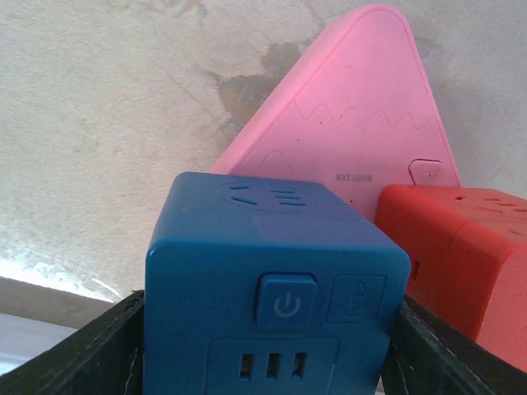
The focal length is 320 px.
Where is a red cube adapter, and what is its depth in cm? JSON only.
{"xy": [462, 234], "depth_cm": 9.1}
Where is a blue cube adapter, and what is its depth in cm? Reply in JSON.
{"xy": [275, 287], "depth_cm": 6.8}
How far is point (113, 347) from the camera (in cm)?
7.0
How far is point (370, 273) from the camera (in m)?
0.07
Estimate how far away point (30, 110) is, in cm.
13.8
